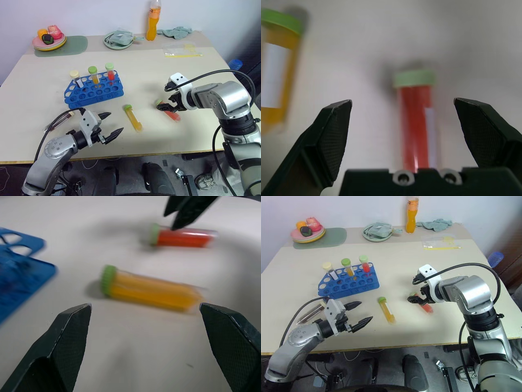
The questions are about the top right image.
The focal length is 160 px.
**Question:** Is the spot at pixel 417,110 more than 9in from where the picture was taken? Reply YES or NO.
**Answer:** NO

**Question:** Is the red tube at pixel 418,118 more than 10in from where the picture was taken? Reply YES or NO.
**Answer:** NO

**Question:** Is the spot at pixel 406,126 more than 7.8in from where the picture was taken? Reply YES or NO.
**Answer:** NO

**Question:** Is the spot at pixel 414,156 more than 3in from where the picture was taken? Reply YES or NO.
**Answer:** YES

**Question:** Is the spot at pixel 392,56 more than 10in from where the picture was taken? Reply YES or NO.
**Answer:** NO

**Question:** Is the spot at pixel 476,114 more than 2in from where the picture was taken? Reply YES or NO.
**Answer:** YES

